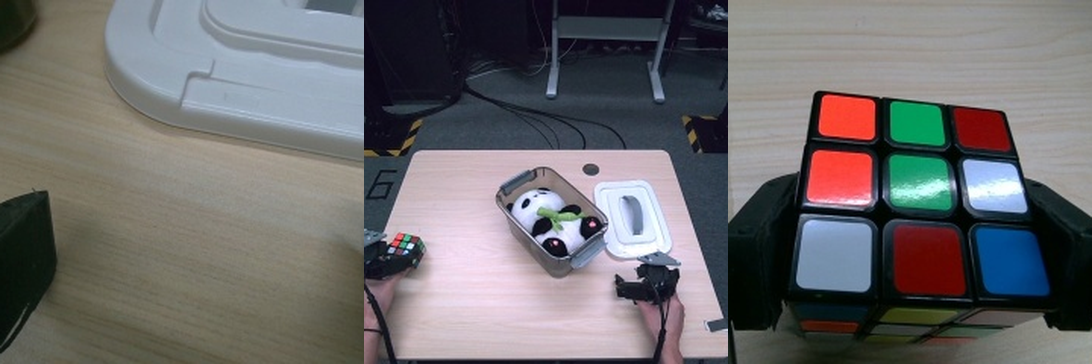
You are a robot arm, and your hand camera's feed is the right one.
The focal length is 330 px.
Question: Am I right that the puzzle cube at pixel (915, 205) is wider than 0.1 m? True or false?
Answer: false

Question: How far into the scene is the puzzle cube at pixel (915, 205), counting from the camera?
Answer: I'd estimate 3 in.

